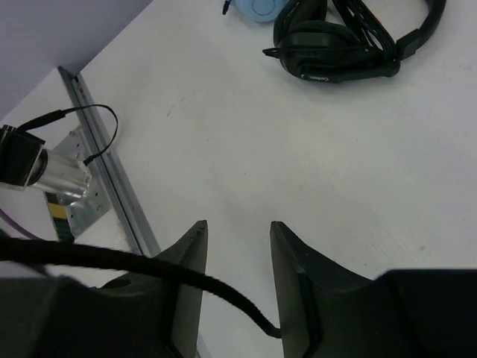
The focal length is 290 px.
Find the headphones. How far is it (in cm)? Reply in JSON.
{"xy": [315, 48], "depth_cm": 33.7}
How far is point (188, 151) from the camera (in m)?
0.445
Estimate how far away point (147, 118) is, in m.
0.499
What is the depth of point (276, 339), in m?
0.324
